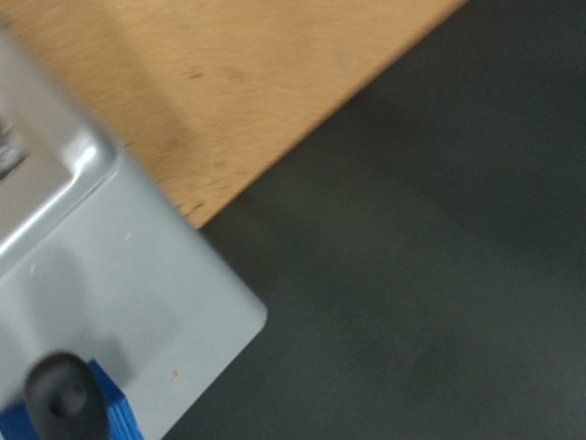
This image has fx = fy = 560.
Can you estimate how far the spot at pixel <502, 354> is from the spot at pixel <423, 382>? Use inches. Roughly is fine. Just the number. 3
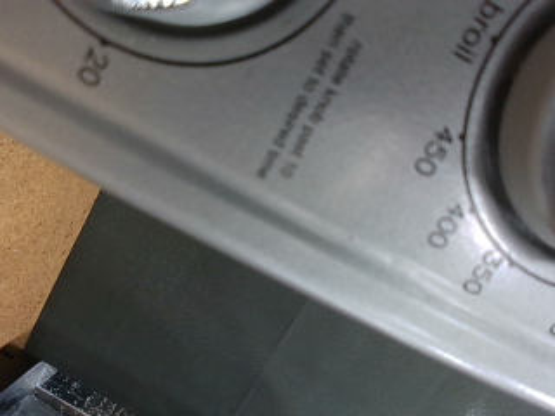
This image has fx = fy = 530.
Can you estimate how far the spot at pixel <104, 252> is from the spot at pixel <136, 139>? Use inches. Roughly is fine. Just the number. 16
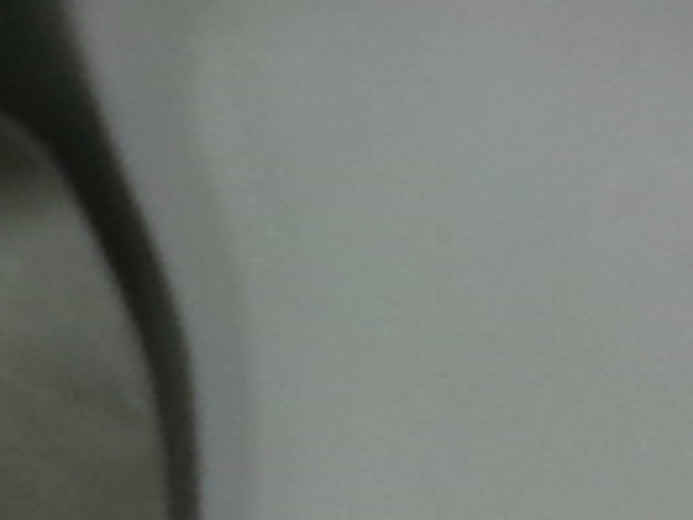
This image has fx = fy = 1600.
Can you estimate how far the spot at pixel <517, 181> is from the spot at pixel <86, 223>? Use inches. Roughly is fine. Just the number. 1
